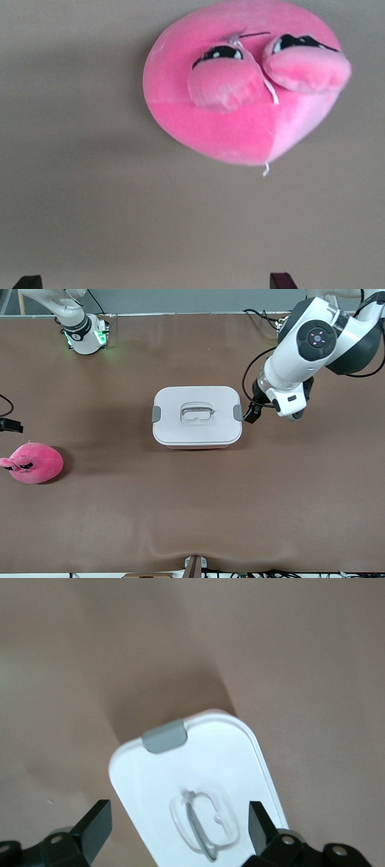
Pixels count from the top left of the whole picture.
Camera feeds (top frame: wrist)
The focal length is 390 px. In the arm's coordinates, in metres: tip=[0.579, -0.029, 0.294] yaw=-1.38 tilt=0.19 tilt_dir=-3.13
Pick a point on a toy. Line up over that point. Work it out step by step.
Toy: at (239, 89)
Where the gripper would land: (175, 138)
Offset right in the picture ≈ 0.046 m
Offset up in the picture ≈ 0.063 m
Picture right, in the arm's axes = (cos(yaw), sin(yaw)) = (cos(-1.38), sin(-1.38)) = (0.190, -0.982)
Picture up, in the arm's axes = (-sin(yaw), cos(yaw)) = (0.982, 0.190)
Move = offset right × picture right + offset up × picture up = 0.046 × (0.190, -0.982) + 0.063 × (0.982, 0.190) = (0.071, -0.033) m
New position = tip + move = (0.579, -0.029) + (0.071, -0.033) = (0.650, -0.062) m
Distance to move = √(0.071² + (-0.033)²) = 0.078 m
Lined up before the move (within 0.02 m)? 0.078 ≥ 0.02, so no
